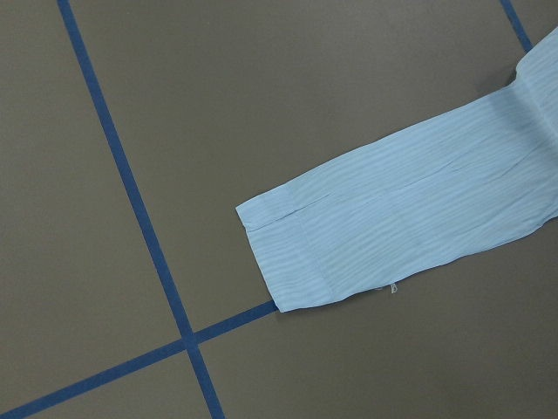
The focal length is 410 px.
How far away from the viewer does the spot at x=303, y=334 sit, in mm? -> 345
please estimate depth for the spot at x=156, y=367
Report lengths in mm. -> 334
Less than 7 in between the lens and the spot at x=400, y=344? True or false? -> False.
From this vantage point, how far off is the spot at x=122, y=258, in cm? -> 34.2
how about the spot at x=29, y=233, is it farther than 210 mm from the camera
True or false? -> True.
